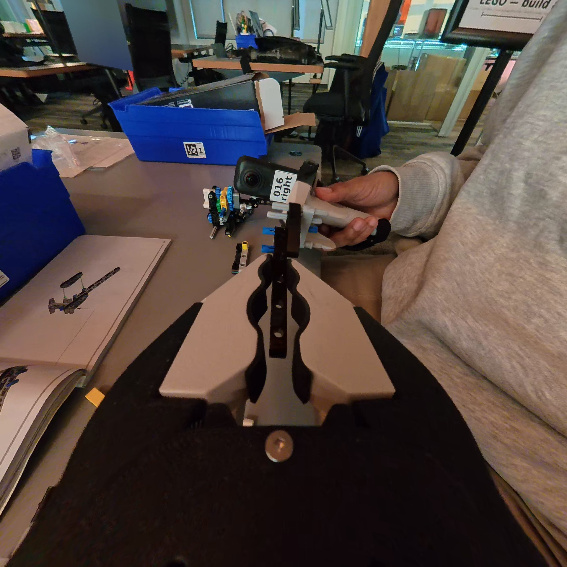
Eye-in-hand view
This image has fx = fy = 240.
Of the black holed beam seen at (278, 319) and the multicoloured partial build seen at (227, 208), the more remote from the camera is the multicoloured partial build.
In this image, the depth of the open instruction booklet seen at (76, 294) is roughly 253mm.
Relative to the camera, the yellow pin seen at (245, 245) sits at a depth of 303mm.
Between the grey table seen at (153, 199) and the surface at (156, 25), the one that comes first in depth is the grey table seen at (153, 199).
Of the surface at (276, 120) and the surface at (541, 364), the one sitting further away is the surface at (276, 120).
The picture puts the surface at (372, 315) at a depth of 273mm.
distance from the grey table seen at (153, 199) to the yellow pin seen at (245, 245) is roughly 221mm
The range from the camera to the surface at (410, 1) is 3442mm.
